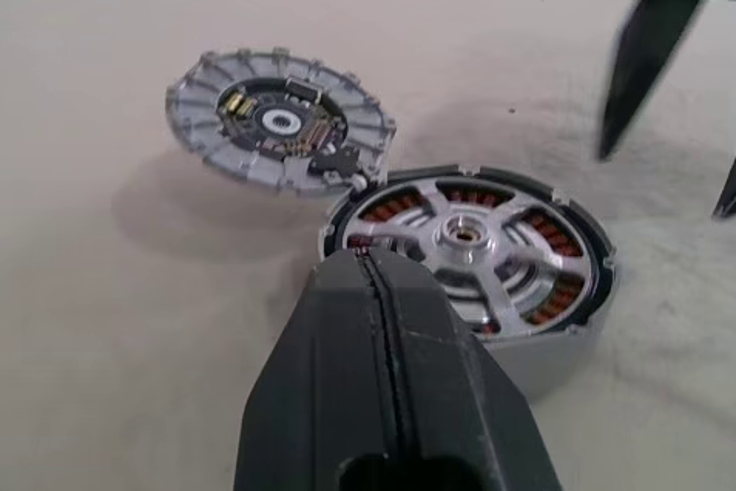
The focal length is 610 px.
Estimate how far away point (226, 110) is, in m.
0.217
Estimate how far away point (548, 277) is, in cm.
18.0
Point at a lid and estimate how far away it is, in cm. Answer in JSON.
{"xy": [278, 119], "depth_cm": 21.8}
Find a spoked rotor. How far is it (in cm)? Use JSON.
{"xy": [466, 237], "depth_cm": 18.8}
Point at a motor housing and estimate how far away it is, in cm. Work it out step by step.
Pixel: (557, 358)
Opposite edges: (378, 182), (601, 332)
Apparent size = sqrt((601 - 378)^2 + (332 - 182)^2) = 269 px
True size: about 8.1 cm
Distance = focal length * true size / apparent size = 610 * 8.1 / 269 = 18.4 cm
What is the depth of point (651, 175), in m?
0.265
